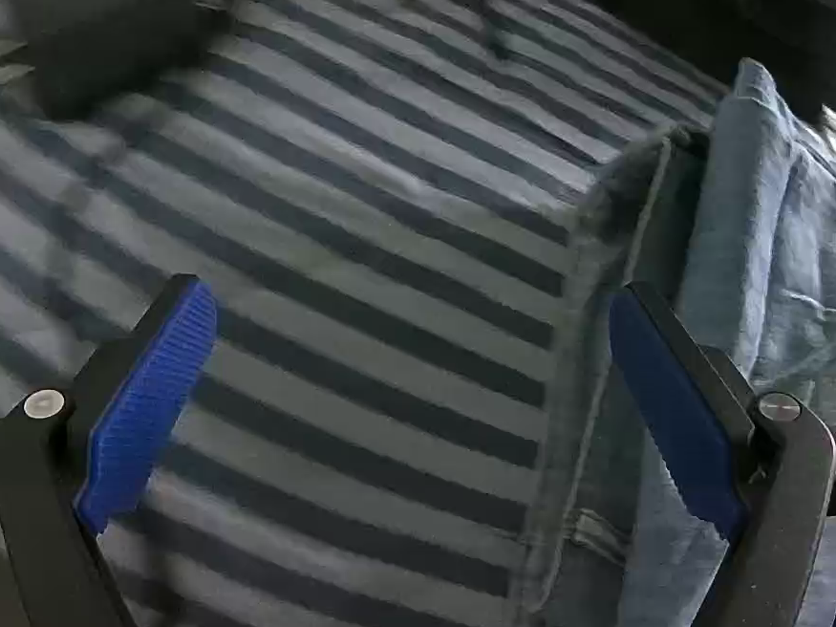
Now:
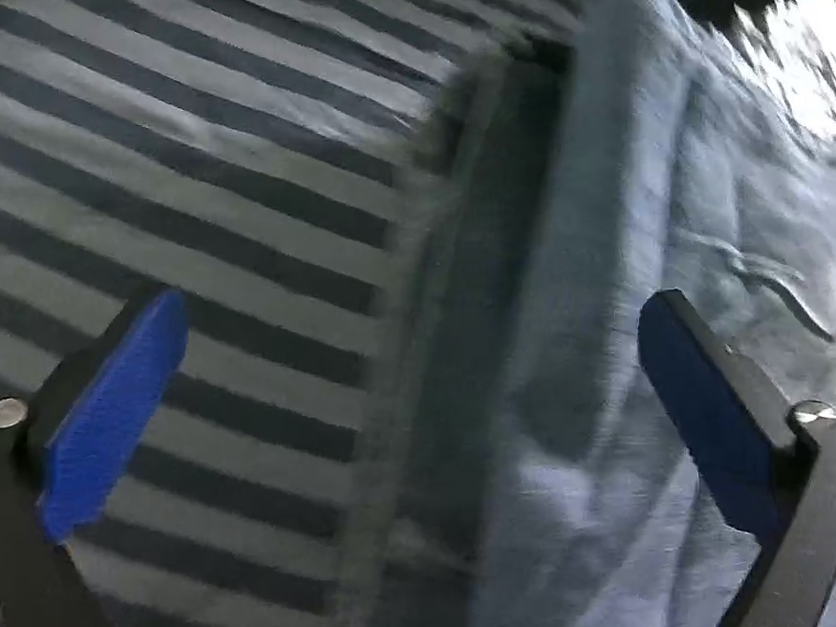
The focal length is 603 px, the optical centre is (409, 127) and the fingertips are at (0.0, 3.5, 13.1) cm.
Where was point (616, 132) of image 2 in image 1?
[742, 210]
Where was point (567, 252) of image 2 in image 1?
[703, 305]
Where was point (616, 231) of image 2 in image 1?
[740, 289]
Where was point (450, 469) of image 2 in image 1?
[615, 470]
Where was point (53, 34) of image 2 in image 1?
[286, 94]
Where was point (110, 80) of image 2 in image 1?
[343, 141]
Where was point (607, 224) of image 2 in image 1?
[733, 283]
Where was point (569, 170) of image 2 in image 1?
[706, 239]
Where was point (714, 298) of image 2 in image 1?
[801, 342]
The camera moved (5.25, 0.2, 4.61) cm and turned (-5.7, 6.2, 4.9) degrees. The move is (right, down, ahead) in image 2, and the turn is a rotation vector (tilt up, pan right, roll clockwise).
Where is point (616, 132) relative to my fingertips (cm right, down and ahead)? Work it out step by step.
Same point in image 1: (742, 210)
Lens distortion: too large to triangulate
Depth ≈ 18.9 cm
Right of the camera ≈ 6.8 cm
Down from the camera ≈ 0.2 cm
From the fingertips = (right, down, depth) − fingertips = (6.8, 0.2, 18.9) − (0.0, 3.5, 13.1) = (6.8, -3.3, 5.8) cm
Between the fingers? no
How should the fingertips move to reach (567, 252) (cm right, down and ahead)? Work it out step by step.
Same point in image 1: (703, 305)
Lens distortion: too large to triangulate
Depth ≈ 17.4 cm
Right of the camera ≈ 4.7 cm
Down from the camera ≈ 3.8 cm
From the fingertips = (right, down, depth) − fingertips = (4.7, 3.8, 17.4) − (0.0, 3.5, 13.1) = (4.7, 0.3, 4.3) cm
Between the fingers? no
